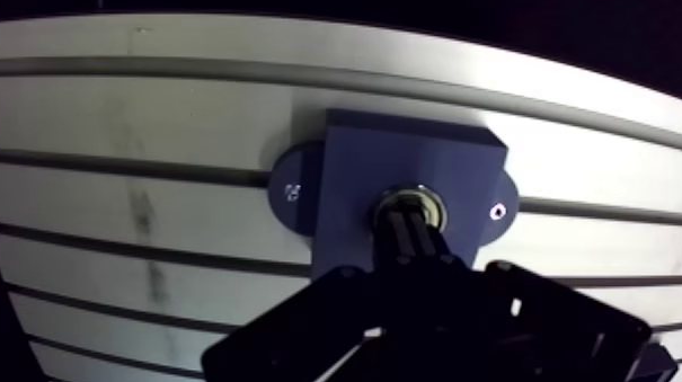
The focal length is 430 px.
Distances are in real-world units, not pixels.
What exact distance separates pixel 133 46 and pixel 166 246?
0.339ft

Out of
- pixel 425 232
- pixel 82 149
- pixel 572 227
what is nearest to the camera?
pixel 425 232

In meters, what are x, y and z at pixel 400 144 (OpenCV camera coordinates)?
(0.023, -0.018, 0.167)

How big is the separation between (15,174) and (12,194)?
0.048 feet

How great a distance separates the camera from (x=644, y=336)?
9.3cm

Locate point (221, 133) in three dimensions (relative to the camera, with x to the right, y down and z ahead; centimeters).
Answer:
(-5.3, -2.6, 18.7)

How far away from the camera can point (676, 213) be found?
22.5cm

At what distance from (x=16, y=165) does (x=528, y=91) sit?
10.47 inches

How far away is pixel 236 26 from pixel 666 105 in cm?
22.4

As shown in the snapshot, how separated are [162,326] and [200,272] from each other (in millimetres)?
55

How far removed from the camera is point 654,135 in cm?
19.8

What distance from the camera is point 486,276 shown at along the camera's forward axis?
128 mm

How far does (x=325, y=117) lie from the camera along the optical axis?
7.33 inches

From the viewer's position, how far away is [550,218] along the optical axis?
0.700 feet

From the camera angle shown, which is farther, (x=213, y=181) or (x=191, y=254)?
(x=191, y=254)

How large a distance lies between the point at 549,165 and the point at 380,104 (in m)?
0.092

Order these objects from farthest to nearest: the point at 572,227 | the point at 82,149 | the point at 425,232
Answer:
the point at 572,227, the point at 82,149, the point at 425,232

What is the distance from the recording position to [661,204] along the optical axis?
0.213 m

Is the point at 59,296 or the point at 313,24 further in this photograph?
the point at 59,296

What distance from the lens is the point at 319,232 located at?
0.599ft

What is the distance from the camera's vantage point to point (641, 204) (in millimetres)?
212

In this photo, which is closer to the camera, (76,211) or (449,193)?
(449,193)

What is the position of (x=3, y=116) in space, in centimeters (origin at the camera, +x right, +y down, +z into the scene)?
(-17.8, -3.9, 17.5)
